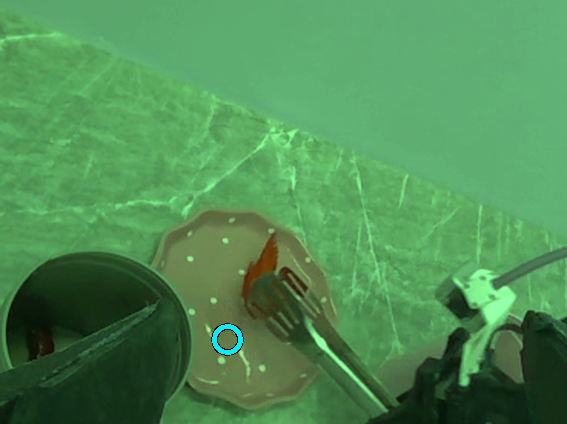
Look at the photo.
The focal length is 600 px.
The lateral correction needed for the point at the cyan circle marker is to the left.
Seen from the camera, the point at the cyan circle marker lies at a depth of 55 centimeters.
